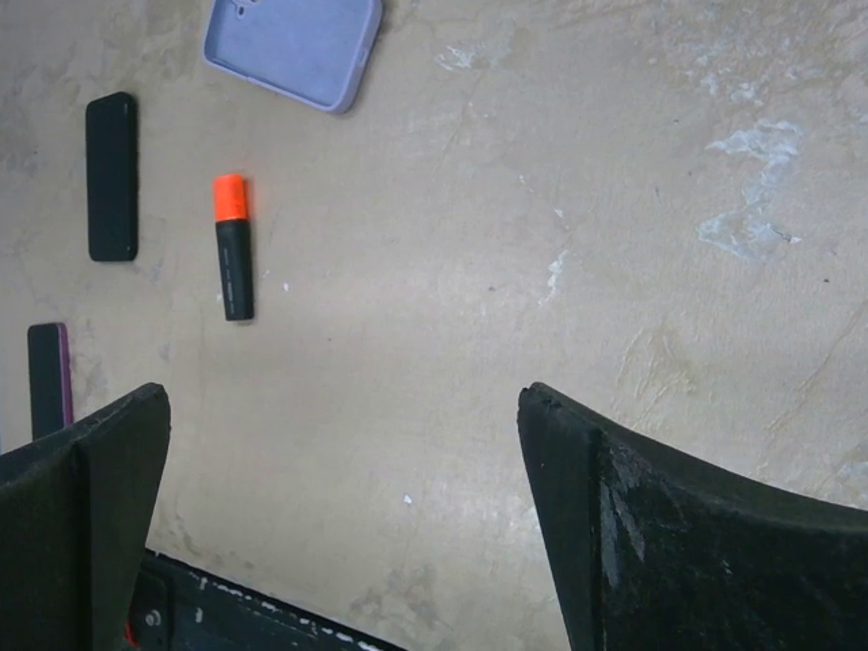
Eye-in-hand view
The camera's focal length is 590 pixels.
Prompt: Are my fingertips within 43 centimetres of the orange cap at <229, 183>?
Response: Yep

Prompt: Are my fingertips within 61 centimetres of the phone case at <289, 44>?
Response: Yep

